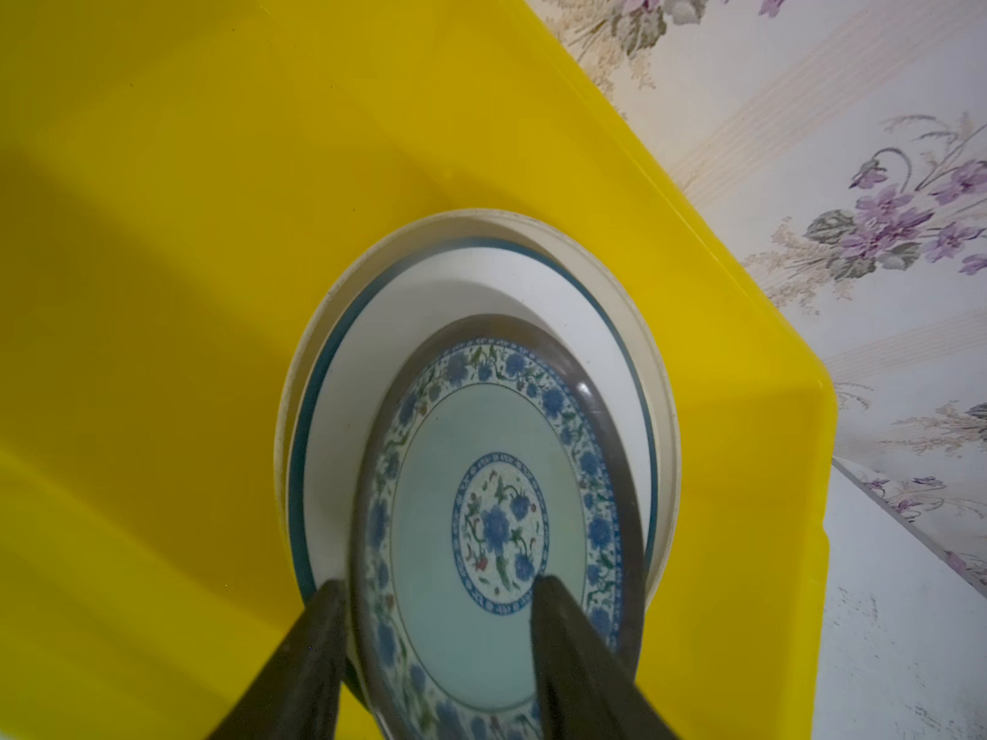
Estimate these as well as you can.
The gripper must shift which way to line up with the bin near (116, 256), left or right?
left

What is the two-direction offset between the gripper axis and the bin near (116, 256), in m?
left 0.130 metres, then up 0.049 metres

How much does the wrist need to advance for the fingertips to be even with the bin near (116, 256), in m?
0.109 metres

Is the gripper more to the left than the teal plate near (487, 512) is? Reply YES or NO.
YES

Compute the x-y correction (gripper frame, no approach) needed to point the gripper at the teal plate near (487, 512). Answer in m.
right 0.019 metres, then down 0.037 metres

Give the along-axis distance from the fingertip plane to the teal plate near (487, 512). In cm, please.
6.3 centimetres

